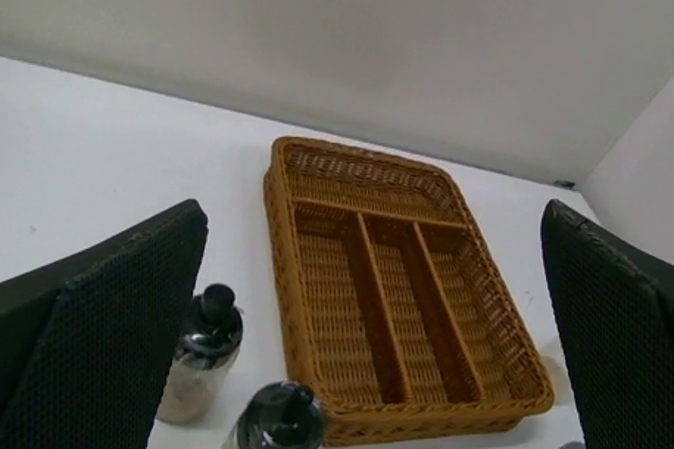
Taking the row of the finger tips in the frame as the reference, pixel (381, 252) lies below it.
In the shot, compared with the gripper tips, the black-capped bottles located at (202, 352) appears lower.
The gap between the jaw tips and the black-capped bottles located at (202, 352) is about 35.2 cm.
